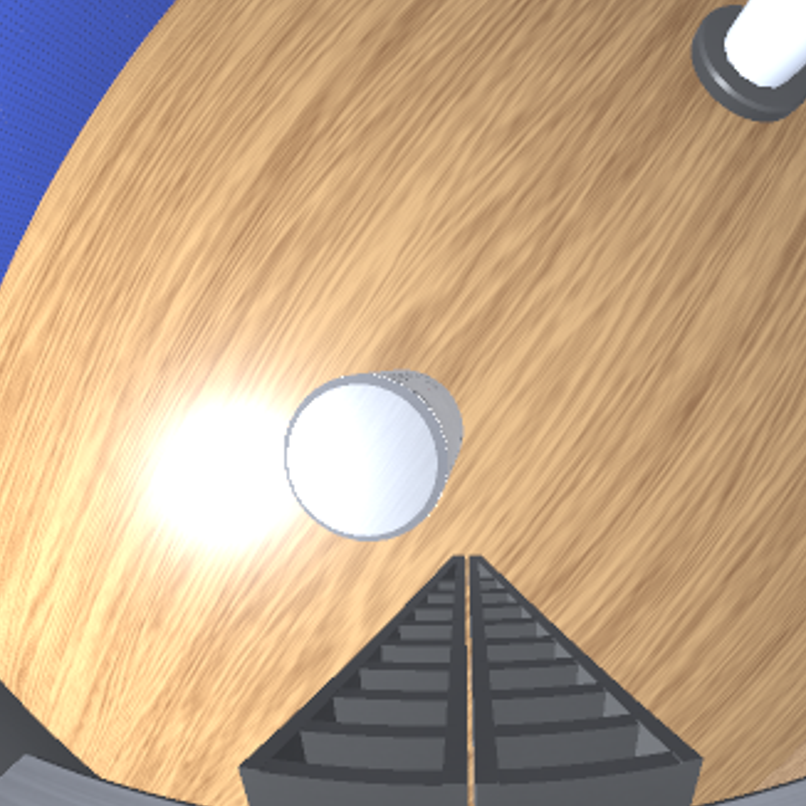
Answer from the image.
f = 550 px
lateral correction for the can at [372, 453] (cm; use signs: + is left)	3.9
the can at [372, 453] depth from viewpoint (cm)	22.8
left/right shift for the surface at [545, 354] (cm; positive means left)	-4.9
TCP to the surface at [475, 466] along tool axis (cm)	19.6
